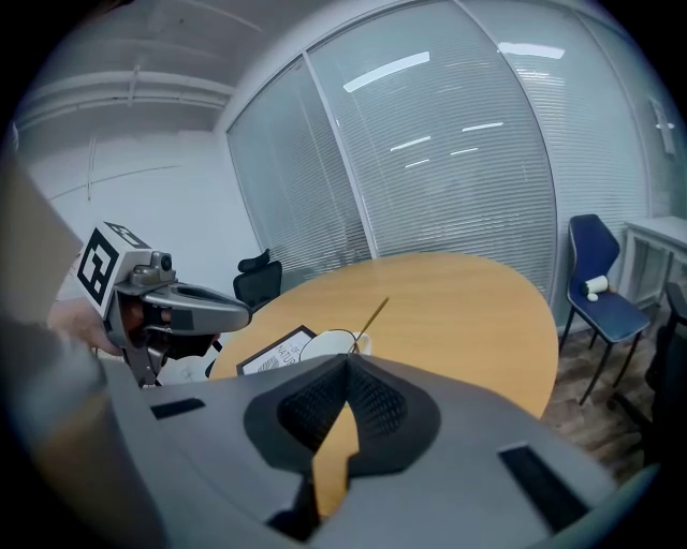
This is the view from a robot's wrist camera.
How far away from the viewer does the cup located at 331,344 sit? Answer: About 20.7 cm.
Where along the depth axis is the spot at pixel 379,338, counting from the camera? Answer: About 31.6 cm.
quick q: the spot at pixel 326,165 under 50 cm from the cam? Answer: No.
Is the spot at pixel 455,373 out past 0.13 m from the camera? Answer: Yes.
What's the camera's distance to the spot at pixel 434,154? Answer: About 63.2 cm.
